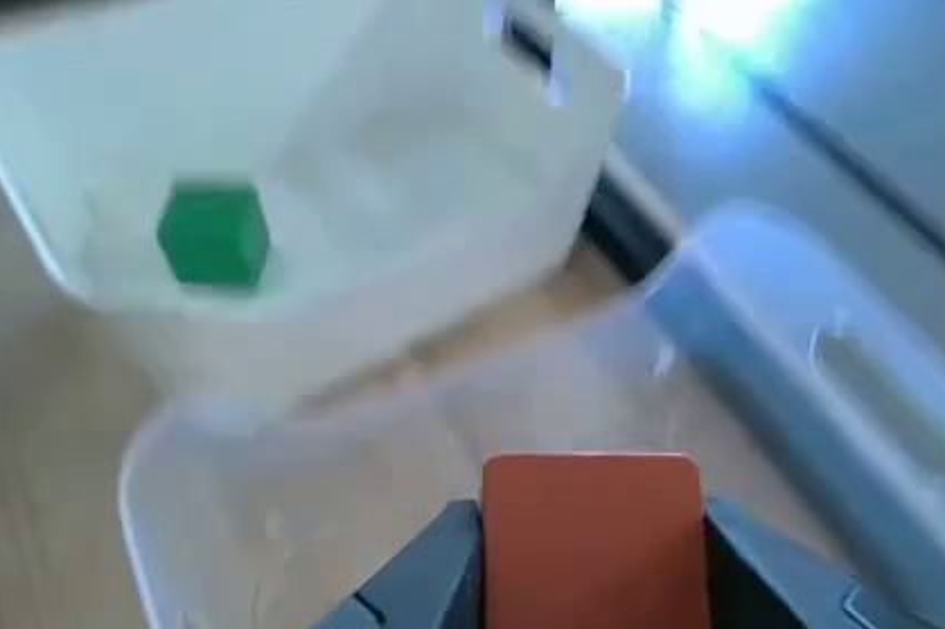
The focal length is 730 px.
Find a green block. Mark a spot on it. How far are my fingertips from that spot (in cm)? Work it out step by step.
Where the fingertips would meet: pixel (583, 530), depth ≈ 10.9 cm
Green block: pixel (213, 233), depth ≈ 27.7 cm
Ahead = object depth − fingertip depth = 27.7 − 10.9 = 16.8 cm
Right of the fingertips ≈ -12.4 cm
Down from the fingertips ≈ -8.4 cm
Straight-line distance = √(ahead² + right² + down²) = √(16.8² + (-12.4)² + (-8.4)²) = 22.5 cm
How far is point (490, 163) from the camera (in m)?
0.353
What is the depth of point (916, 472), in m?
0.227
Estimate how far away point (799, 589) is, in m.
0.075
